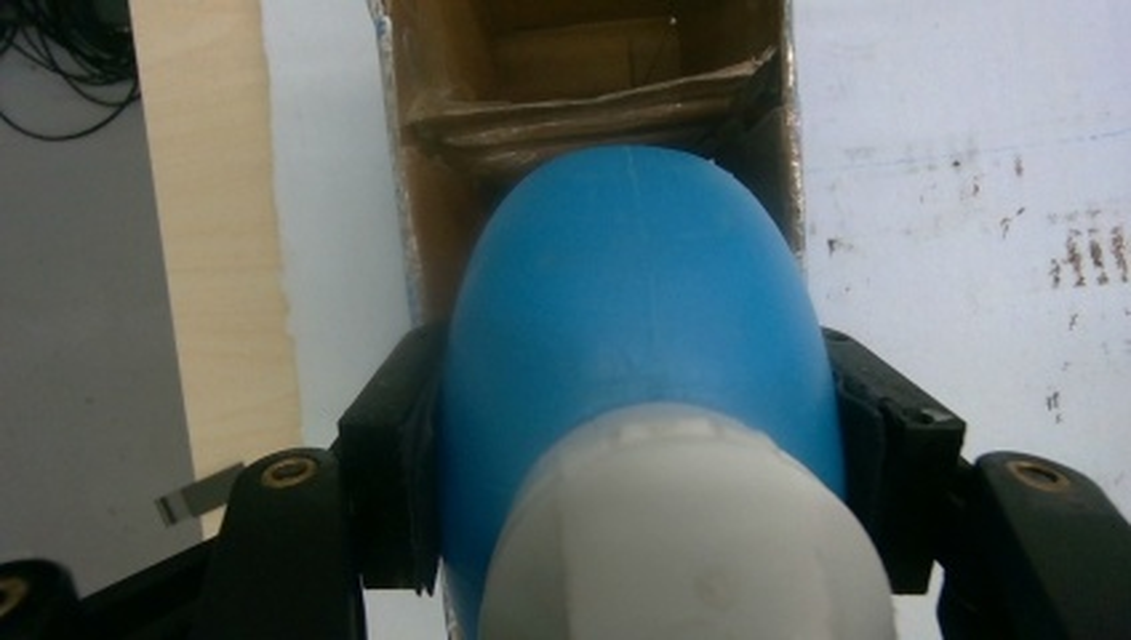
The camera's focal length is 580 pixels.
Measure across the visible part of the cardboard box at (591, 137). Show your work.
Actual size ≈ 10.3 cm
Opposite edges: (394, 161), (792, 113)
Apparent size = √((792 − 394)² + (161 − 113)²) = 401 px
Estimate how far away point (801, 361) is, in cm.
8.4
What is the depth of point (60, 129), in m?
1.036
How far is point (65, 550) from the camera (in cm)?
108.6
